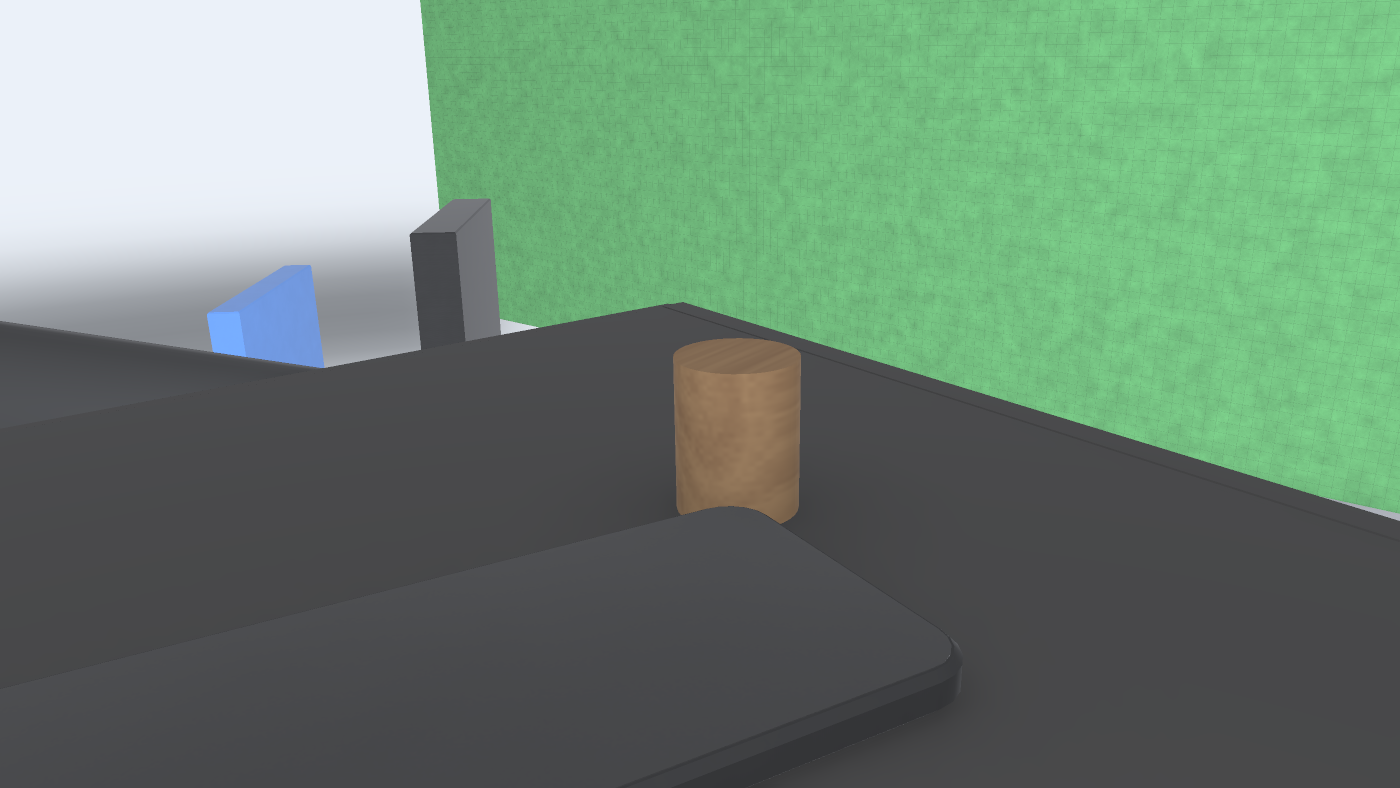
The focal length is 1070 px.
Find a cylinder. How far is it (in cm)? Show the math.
Position in the image: (737, 426)
Edge pixels: (737, 338), (737, 505)
Size in the image = 505 - 338 = 167 px
True size ~ 3.9 cm
Depth = focal length * true size / size in the image = 1070 * 3.9 / 167 = 25.0 cm
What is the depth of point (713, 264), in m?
4.886
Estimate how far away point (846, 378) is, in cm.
34.6
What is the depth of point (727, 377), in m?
0.229
